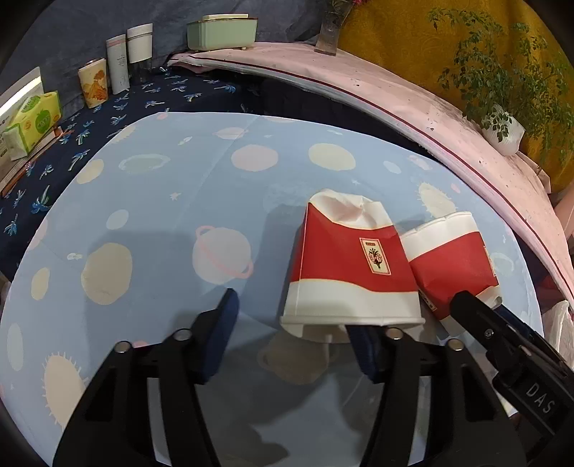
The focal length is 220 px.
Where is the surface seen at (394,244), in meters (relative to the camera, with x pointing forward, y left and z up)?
(0.120, -0.063, -0.007)

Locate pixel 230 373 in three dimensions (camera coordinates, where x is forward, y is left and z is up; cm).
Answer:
(9.7, 3.0, -7.4)

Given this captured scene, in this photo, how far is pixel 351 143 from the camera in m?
0.247

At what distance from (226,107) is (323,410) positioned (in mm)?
539

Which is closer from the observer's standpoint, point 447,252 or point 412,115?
point 447,252

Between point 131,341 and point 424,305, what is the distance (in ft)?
0.638

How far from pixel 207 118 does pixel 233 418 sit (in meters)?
0.326

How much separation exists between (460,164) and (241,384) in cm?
38.4

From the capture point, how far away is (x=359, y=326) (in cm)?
8.5

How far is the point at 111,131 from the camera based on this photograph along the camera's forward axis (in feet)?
0.881

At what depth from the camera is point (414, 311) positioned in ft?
0.315

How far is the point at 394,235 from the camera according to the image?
4.89 inches

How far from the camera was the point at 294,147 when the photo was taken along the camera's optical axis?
0.735 ft

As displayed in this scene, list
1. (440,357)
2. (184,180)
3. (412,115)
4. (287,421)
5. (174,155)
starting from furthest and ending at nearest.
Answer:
(412,115), (174,155), (184,180), (287,421), (440,357)

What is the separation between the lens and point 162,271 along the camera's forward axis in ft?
0.421

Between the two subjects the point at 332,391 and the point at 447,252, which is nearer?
the point at 332,391

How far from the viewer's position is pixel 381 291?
9.8cm
